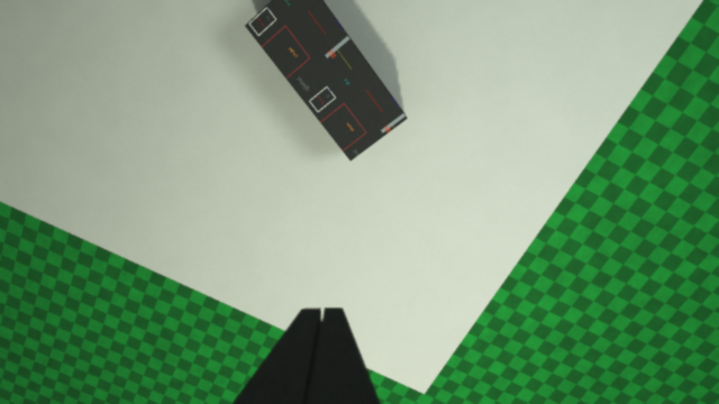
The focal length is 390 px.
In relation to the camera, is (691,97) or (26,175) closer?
(26,175)

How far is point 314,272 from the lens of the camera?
1.586 ft

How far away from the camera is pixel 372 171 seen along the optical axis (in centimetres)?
44.0

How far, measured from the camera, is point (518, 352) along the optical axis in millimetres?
1209

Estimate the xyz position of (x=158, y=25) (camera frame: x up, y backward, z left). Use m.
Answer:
(0.183, -0.407, 0.207)

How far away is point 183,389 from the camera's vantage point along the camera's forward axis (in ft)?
4.38

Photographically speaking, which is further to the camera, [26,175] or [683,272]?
[683,272]

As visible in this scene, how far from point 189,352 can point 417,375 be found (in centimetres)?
102.7

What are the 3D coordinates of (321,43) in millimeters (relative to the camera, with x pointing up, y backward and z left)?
(139, -344, 33)

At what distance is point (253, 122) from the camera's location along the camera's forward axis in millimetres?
432

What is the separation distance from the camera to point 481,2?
382 millimetres

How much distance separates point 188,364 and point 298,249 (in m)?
1.07

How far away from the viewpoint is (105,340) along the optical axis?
129.1 centimetres

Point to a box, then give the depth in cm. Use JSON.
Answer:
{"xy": [327, 72], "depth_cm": 35.1}

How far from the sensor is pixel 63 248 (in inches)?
47.04

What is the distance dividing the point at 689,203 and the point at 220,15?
3.968 ft

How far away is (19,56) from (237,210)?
0.925 ft
